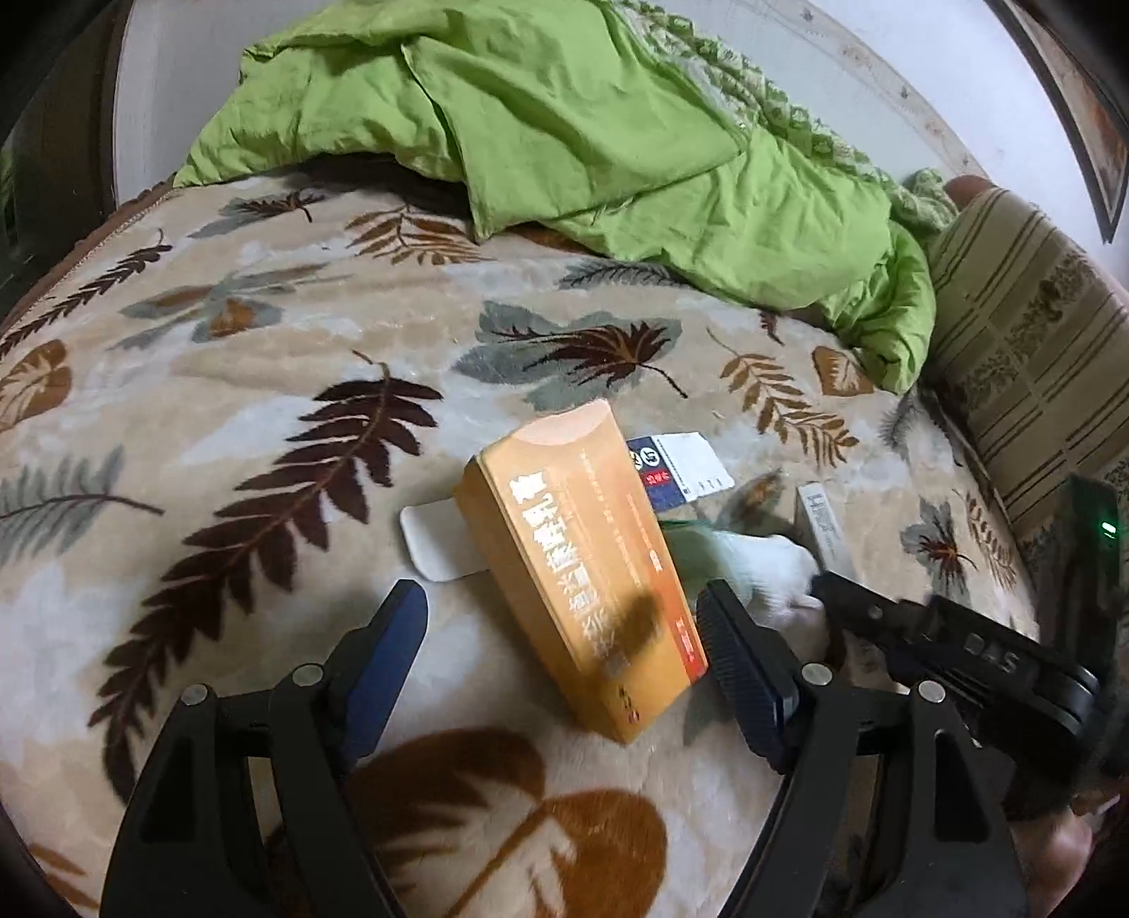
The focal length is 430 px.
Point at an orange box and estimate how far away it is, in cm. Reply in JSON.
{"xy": [554, 505], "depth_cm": 12.4}
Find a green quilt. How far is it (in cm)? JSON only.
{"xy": [593, 119], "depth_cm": 31.0}
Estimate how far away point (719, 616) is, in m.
0.092
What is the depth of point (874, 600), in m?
0.131
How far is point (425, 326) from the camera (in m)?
0.240
